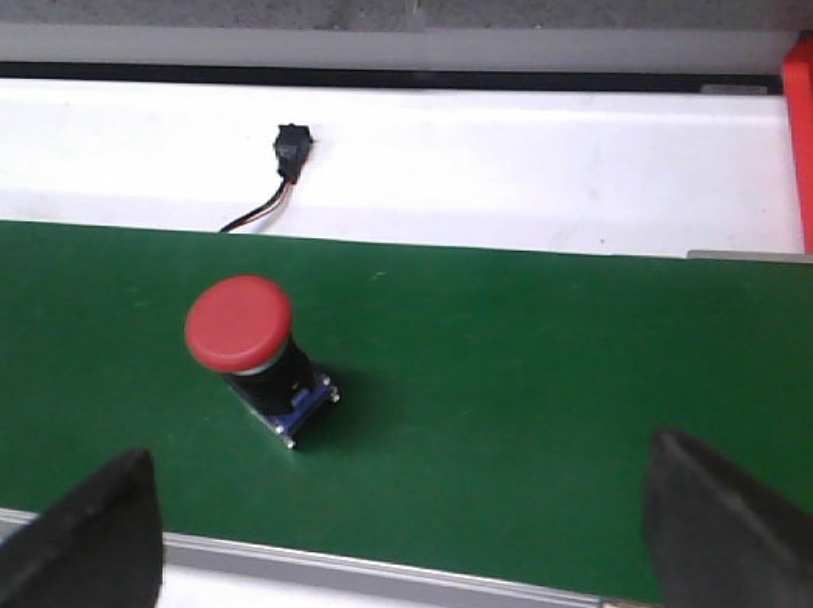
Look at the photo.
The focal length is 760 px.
Q1. Would a small leftward shift of the gripper, as seen by the wrist camera, take it toward or away from the red button seen at [237, 327]?
A1. toward

Q2. If you flipped this picture across its vertical axis, on which side of the red button seen at [237, 327] would the green conveyor belt seen at [510, 378] be: left or right?
A2. left

Q3. If a tool sits on the right side of the green conveyor belt seen at [510, 378] in the camera's view and pushes it sideways, will the green conveyor belt seen at [510, 378] move away from the gripper?
A3. no

